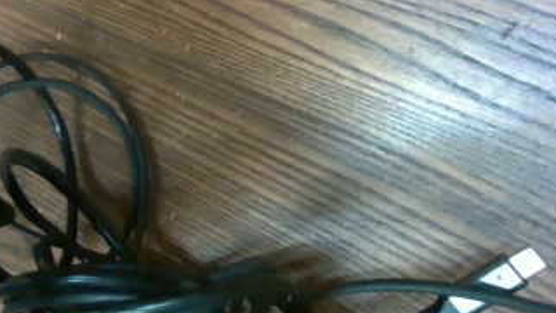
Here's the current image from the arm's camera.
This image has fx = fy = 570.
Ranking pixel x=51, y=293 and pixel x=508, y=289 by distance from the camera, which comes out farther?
pixel x=508, y=289

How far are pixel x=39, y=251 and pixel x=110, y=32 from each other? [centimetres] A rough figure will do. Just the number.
10

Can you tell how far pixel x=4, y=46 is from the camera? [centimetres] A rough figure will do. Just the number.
26

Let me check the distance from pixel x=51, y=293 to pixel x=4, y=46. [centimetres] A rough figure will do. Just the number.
16

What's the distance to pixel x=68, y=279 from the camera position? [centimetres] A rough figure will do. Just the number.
15

